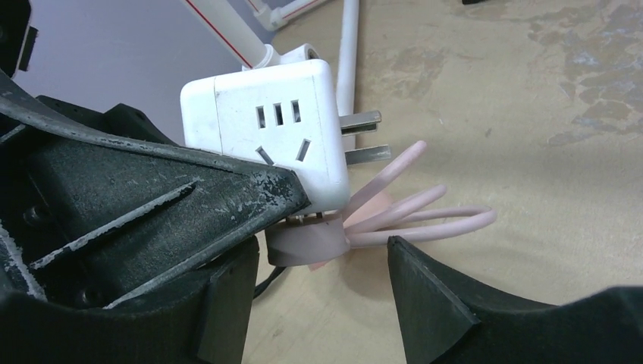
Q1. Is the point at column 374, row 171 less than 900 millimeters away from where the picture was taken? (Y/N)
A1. Y

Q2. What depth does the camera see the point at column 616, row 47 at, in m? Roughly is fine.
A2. 0.30

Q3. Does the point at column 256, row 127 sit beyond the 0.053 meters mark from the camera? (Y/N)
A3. Y

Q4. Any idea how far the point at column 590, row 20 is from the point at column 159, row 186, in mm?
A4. 417

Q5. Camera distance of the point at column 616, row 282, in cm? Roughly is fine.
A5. 23

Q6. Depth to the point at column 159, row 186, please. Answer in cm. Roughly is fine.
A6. 10

